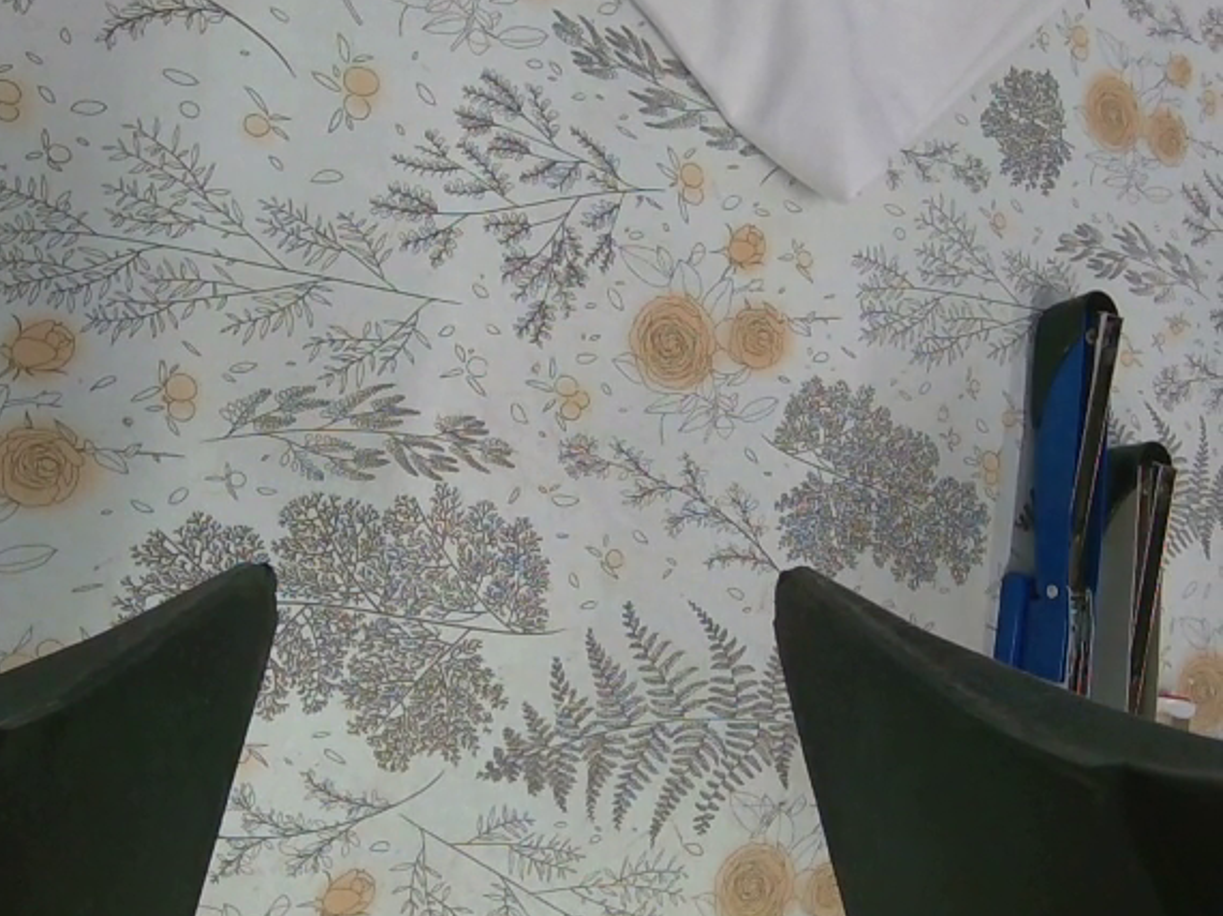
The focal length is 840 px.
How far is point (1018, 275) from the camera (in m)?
0.409
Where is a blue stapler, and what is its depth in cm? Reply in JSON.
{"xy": [1101, 500], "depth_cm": 39.0}
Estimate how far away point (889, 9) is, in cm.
36.9
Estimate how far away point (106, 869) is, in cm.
9.2
